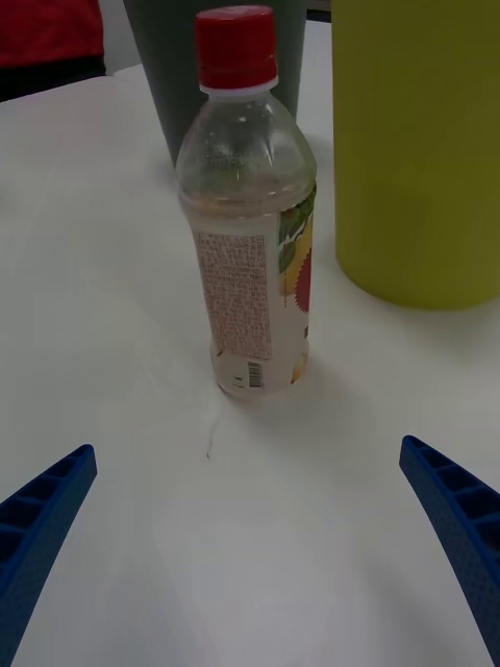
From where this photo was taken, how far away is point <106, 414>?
27 centimetres
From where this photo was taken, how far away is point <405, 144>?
25 centimetres
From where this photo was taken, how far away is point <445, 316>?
32 centimetres
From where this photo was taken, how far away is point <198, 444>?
25 centimetres
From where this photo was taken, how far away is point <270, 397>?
28 centimetres
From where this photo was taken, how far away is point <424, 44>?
21 centimetres
